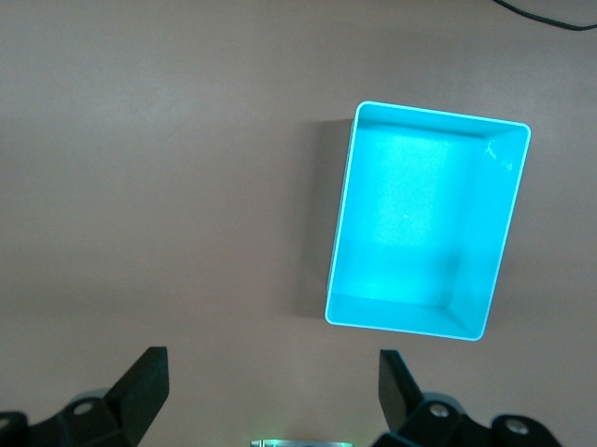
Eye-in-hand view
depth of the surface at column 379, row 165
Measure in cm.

The depth is 60.0 centimeters.

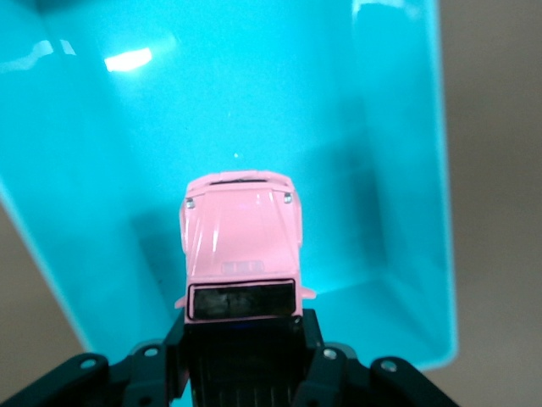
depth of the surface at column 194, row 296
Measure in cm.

The depth is 13.1 centimeters.

